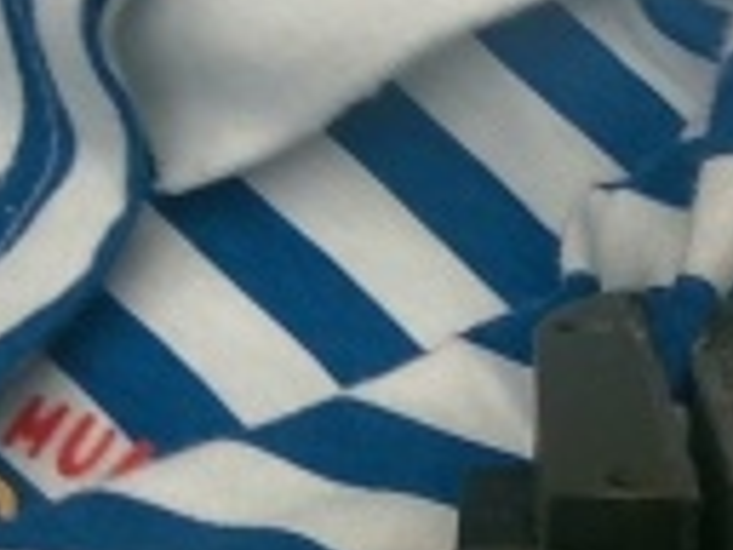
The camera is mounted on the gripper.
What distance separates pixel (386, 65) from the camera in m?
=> It's 0.135 m away.
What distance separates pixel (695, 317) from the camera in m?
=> It's 0.102 m away.
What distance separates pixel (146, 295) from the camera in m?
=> It's 0.130 m away.
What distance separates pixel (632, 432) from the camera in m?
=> It's 0.086 m away.
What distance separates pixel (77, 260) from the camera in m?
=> It's 0.128 m away.
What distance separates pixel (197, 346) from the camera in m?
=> It's 0.124 m away.
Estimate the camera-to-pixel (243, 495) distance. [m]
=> About 0.105 m.
